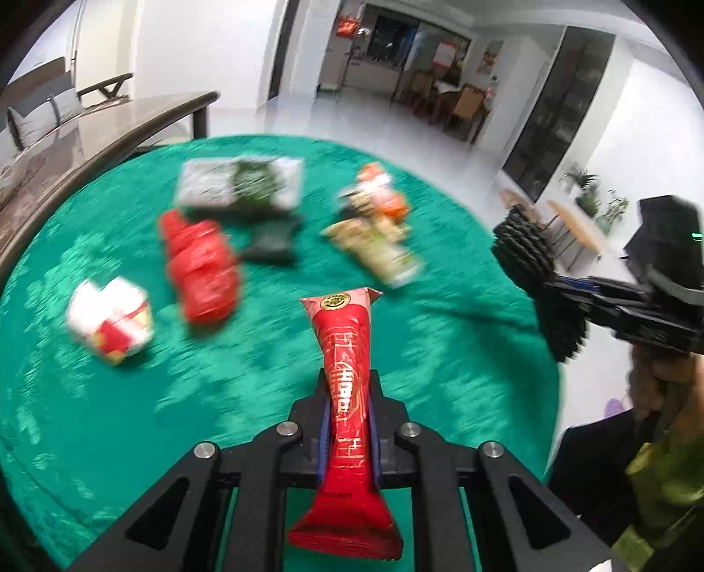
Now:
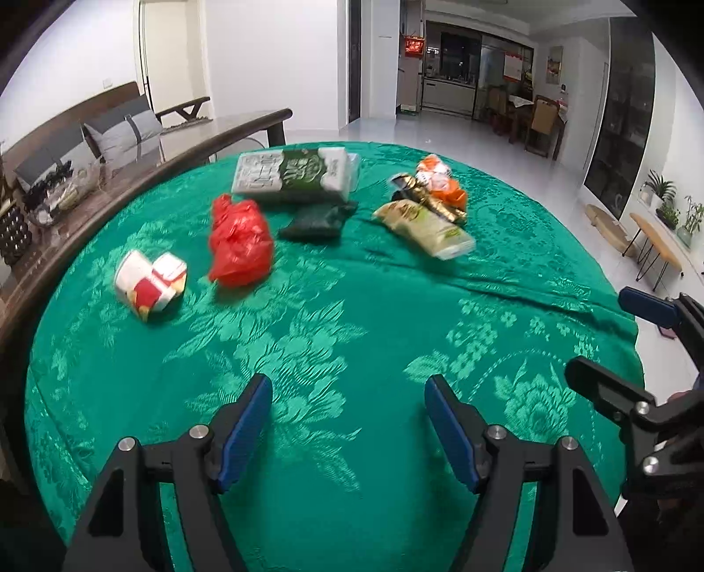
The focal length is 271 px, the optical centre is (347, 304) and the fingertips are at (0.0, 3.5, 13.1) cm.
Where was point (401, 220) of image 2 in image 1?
[353, 241]
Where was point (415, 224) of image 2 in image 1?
[369, 248]
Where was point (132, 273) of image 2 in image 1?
[90, 311]
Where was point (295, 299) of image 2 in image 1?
[270, 330]
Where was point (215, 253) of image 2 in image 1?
[183, 284]
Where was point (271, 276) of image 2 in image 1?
[240, 307]
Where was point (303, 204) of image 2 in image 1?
[254, 218]
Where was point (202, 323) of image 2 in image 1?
[182, 364]
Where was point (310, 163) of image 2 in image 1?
[263, 177]
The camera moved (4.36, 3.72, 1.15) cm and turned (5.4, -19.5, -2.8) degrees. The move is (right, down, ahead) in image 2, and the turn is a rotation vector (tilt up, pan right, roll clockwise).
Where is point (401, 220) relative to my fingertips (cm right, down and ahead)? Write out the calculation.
Same point in image 1: (353, 241)
Lens distortion: small
With the camera's turn undone = (353, 241) rotated by (-5.4, 19.5, 2.8) degrees = (452, 267)
Shift in x = 452 − 401 = 51 px
Pixels from centre = 452 − 347 = 105 px
Depth = (focal length × move right − pixels from centre × move ahead) ÷ shift = (271 × 4.36 − 105 × 1.15) ÷ 51 = (1181.56 − 120.75) ÷ 51 = 1060.81 ÷ 51 = 20.8 cm
Right of the camera ≈ 4.3 cm
Down from the camera ≈ -6.8 cm
From the fingertips = (right, down, depth) − fingertips = (4.3, -6.8, 20.8) − (0.0, 3.5, 13.1) = (4.3, -10.3, 7.7) cm
Would closing now pinch that exact spot? no
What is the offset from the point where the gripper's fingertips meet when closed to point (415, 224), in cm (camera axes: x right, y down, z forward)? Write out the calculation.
Same point in image 1: (369, 248)
Lens distortion: small
With the camera's turn undone = (369, 248) rotated by (-5.4, 19.5, 2.8) degrees = (470, 274)
Shift in x = 470 − 415 = 55 px
Pixels from centre = 470 − 347 = 123 px
Depth = (focal length × move right − pixels from centre × move ahead) ÷ shift = (271 × 4.36 − 123 × 1.15) ÷ 55 = (1181.56 − 141.45) ÷ 55 = 1040.11 ÷ 55 = 18.9 cm
Right of the camera ≈ 5.0 cm
Down from the camera ≈ -5.9 cm
From the fingertips = (right, down, depth) − fingertips = (5.0, -5.9, 18.9) − (0.0, 3.5, 13.1) = (5.0, -9.4, 5.8) cm
Would closing now pinch that exact spot? no
